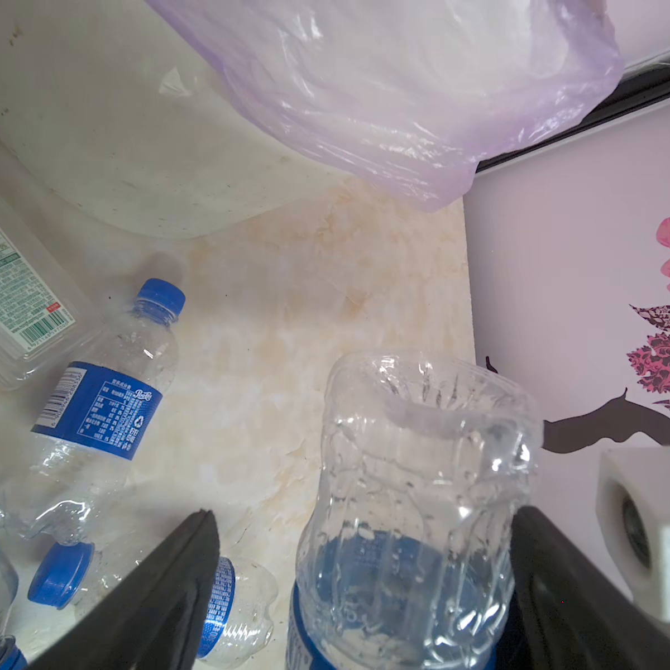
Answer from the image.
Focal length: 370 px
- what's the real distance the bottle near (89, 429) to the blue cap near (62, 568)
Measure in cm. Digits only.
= 7.8
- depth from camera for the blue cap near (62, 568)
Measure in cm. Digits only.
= 21.5
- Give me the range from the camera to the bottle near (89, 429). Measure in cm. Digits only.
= 21.2
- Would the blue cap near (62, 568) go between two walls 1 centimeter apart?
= No.
